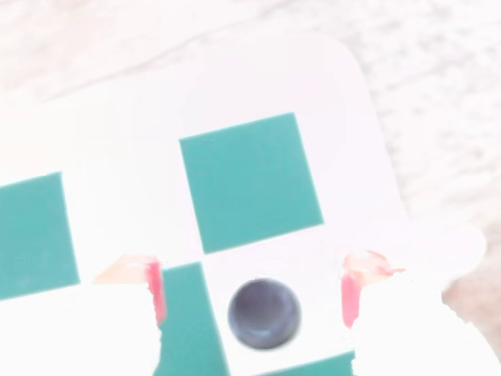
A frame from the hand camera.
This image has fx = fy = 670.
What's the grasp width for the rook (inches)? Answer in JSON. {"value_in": 0.8}
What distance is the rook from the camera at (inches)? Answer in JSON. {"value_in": 6.8}
